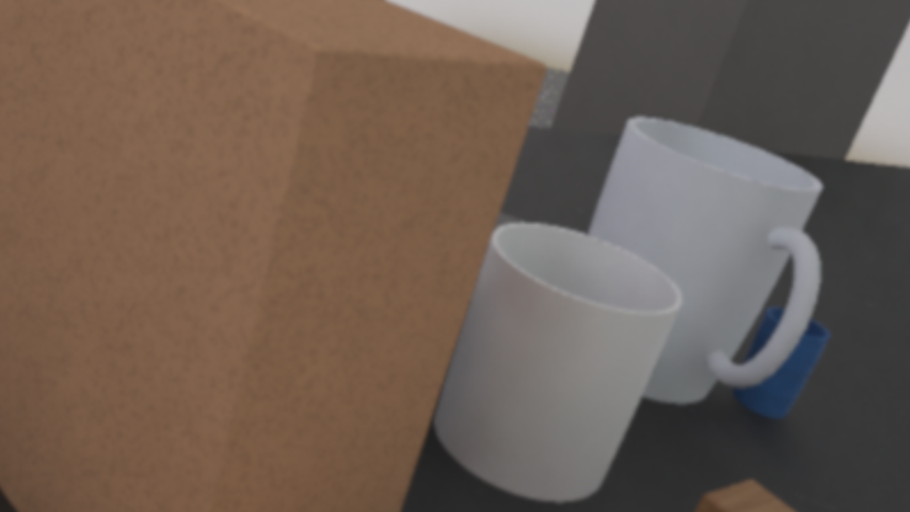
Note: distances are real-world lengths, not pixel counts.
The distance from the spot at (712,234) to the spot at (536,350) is 5.2 inches.
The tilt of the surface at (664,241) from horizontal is 88 degrees.
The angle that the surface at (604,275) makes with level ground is 90 degrees.
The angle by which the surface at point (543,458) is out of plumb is 1 degree.
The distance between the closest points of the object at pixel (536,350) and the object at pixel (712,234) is 1.9 inches.
